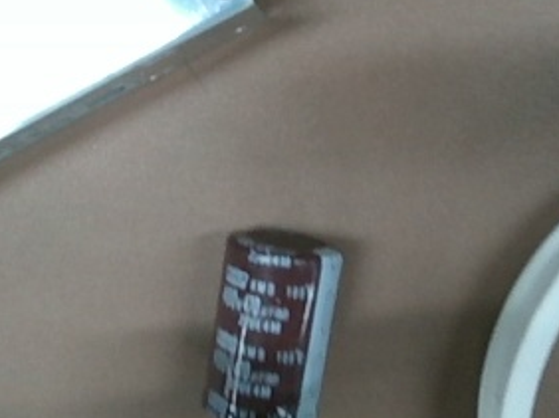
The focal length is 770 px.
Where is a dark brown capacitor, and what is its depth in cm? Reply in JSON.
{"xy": [276, 331], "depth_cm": 18.6}
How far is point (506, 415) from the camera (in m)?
0.188
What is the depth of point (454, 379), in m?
0.213
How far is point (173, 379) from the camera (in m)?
0.218
